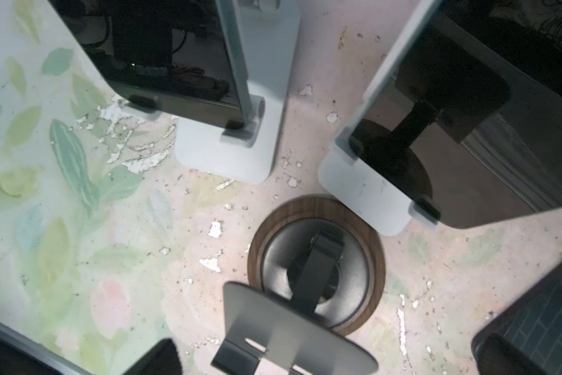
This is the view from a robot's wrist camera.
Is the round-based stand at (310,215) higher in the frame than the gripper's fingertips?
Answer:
Yes.
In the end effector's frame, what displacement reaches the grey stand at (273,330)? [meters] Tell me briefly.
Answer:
Go 0.02 meters left, 0.04 meters down and 0.04 meters forward.
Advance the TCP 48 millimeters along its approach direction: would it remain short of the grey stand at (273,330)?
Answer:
no
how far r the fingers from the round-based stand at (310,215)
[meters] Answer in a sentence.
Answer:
The Euclidean distance from the gripper fingertips to the round-based stand at (310,215) is 0.11 meters.
